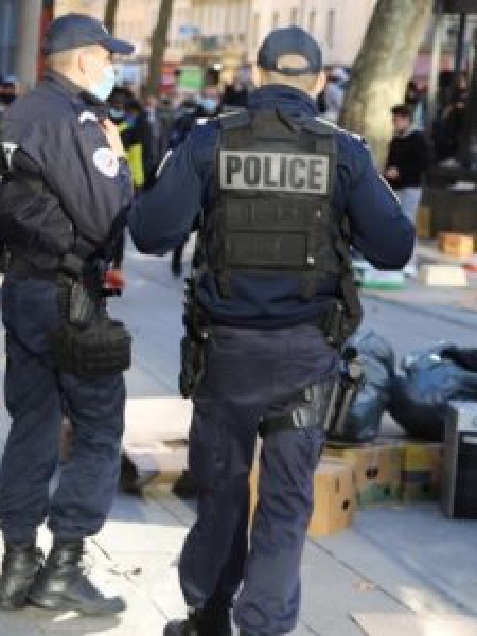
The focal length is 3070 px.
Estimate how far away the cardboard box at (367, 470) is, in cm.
1301.9
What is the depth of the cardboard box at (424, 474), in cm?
1327.5
